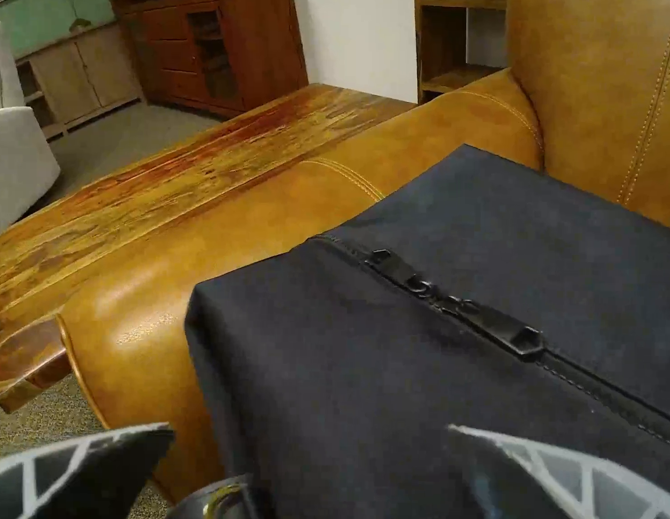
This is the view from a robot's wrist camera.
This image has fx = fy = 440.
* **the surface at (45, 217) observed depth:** 1.01 m
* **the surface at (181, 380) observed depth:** 0.36 m
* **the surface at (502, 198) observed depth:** 0.22 m
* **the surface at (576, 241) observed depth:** 0.18 m
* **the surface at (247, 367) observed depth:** 0.15 m
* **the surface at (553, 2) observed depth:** 0.57 m
